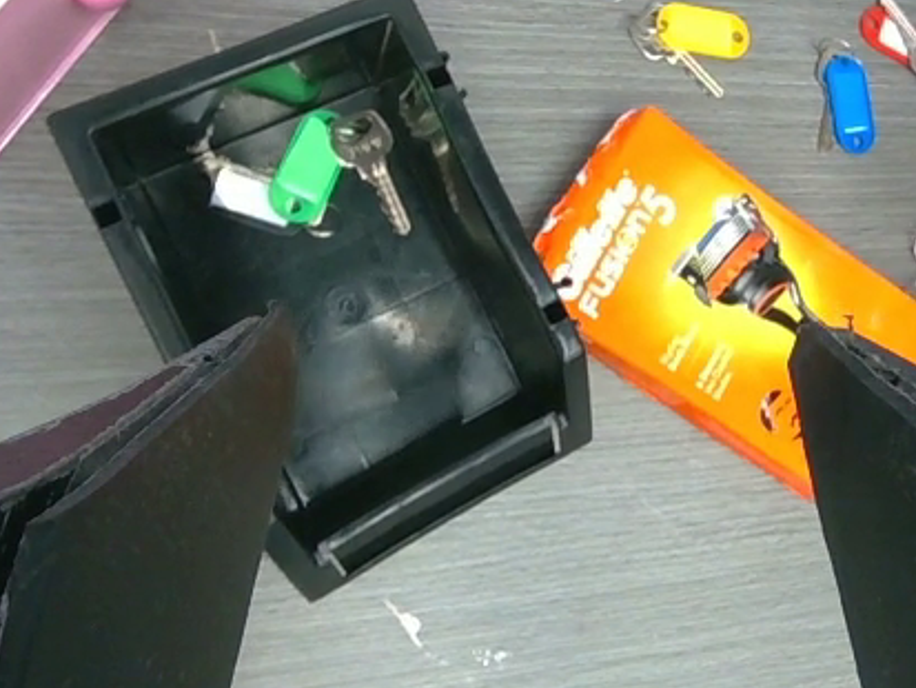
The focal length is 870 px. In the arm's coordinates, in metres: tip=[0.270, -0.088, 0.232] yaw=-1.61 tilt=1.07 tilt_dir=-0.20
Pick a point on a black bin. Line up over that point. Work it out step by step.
Black bin: pixel (444, 387)
Where the gripper would land: (408, 370)
Offset right in the picture ~ 0.014 m
Offset up in the picture ~ -0.006 m
Picture right, in the arm's axes = (cos(yaw), sin(yaw)) = (cos(-1.61), sin(-1.61)) = (-0.039, -0.999)
Picture up, in the arm's axes = (-sin(yaw), cos(yaw)) = (0.999, -0.039)
Move = offset right * picture right + offset up * picture up = 0.014 * (-0.039, -0.999) + (-0.006) * (0.999, -0.039) = (-0.007, -0.014) m
Target = tip + move = (0.270, -0.088) + (-0.007, -0.014) = (0.263, -0.102) m
Distance to move = sqrt((-0.007)**2 + (-0.014)**2) = 0.016 m
Lined up before moving (within 0.02 m)? 0.016 < 0.02, so yes
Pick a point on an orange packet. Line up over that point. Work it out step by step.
Orange packet: pixel (630, 245)
Where the gripper would land: (408, 370)
Offset right in the picture ~ 0.088 m
Offset up in the picture ~ 0.051 m
Picture right, in the arm's axes = (cos(yaw), sin(yaw)) = (cos(-1.61), sin(-1.61)) = (-0.039, -0.999)
Picture up, in the arm's axes = (-sin(yaw), cos(yaw)) = (0.999, -0.039)
Move = offset right * picture right + offset up * picture up = 0.088 * (-0.039, -0.999) + 0.051 * (0.999, -0.039) = (0.048, -0.090) m
Target = tip + move = (0.270, -0.088) + (0.048, -0.090) = (0.318, -0.178) m
Distance to move = sqrt(0.048**2 + (-0.090)**2) = 0.102 m
Lined up before moving (within 0.02 m)? 0.102 >= 0.02, so no
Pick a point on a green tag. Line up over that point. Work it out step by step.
Green tag: pixel (307, 178)
Where the gripper would land: (408, 370)
Offset right in the picture ~ -0.043 m
Offset up in the picture ~ 0.073 m
Picture right, in the arm's axes = (cos(yaw), sin(yaw)) = (cos(-1.61), sin(-1.61)) = (-0.039, -0.999)
Picture up, in the arm's axes = (-sin(yaw), cos(yaw)) = (0.999, -0.039)
Move = offset right * picture right + offset up * picture up = -0.043 * (-0.039, -0.999) + 0.073 * (0.999, -0.039) = (0.075, 0.040) m
Target = tip + move = (0.270, -0.088) + (0.075, 0.040) = (0.345, -0.048) m
Distance to move = sqrt(0.075**2 + 0.040**2) = 0.085 m
Lined up before moving (within 0.02 m)? 0.085 >= 0.02, so no
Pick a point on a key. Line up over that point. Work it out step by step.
Key: pixel (360, 134)
Where the gripper would land: (408, 370)
Offset right in the picture ~ -0.023 m
Offset up in the picture ~ 0.093 m
Picture right, in the arm's axes = (cos(yaw), sin(yaw)) = (cos(-1.61), sin(-1.61)) = (-0.039, -0.999)
Picture up, in the arm's axes = (-sin(yaw), cos(yaw)) = (0.999, -0.039)
Move = offset right * picture right + offset up * picture up = -0.023 * (-0.039, -0.999) + 0.093 * (0.999, -0.039) = (0.094, 0.019) m
Target = tip + move = (0.270, -0.088) + (0.094, 0.019) = (0.364, -0.069) m
Distance to move = sqrt(0.094**2 + 0.019**2) = 0.096 m
Lined up before moving (within 0.02 m)? 0.096 >= 0.02, so no
